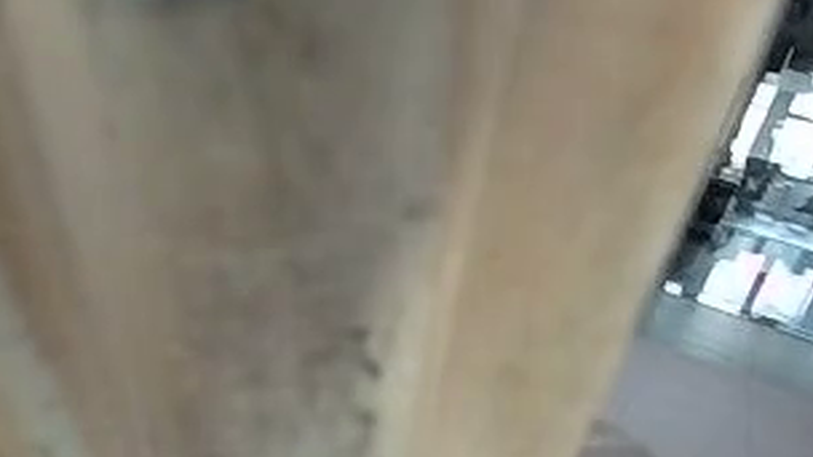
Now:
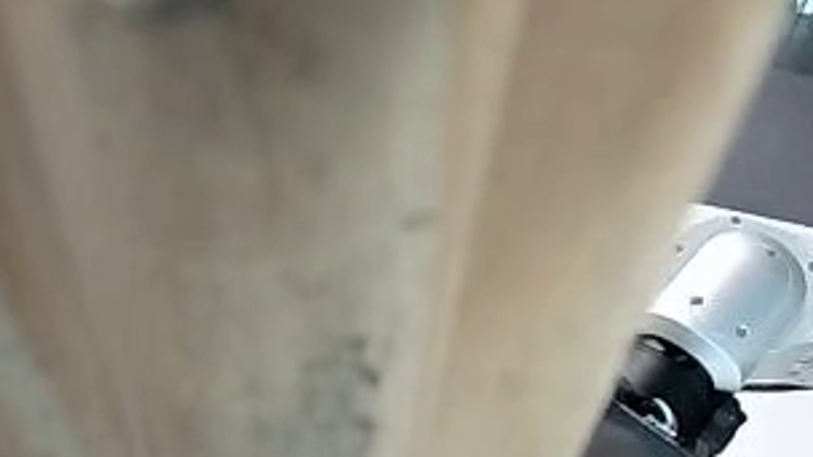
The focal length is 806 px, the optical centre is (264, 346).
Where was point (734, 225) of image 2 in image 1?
out of view
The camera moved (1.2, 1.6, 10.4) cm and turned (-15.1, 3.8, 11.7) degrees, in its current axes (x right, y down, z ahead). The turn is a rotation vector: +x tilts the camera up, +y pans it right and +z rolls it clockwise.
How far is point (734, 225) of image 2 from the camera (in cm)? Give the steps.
In image 1: out of view, so can't triangulate
Estimated depth: about 32.2 cm
